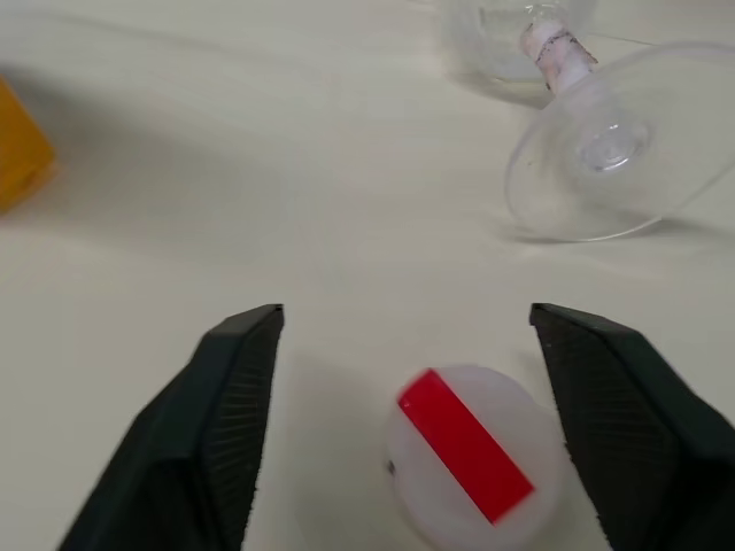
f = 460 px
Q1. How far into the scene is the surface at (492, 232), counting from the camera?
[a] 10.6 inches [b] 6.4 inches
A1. b

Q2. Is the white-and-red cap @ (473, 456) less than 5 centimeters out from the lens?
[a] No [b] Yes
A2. a

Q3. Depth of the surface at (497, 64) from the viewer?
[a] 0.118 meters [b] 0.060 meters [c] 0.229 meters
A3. c

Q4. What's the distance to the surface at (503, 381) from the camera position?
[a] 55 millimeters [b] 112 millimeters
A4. b

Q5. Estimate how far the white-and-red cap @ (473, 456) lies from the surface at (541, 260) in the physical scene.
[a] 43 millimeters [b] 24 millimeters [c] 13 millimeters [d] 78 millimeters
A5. d

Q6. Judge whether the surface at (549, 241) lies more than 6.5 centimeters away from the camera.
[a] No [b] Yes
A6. b

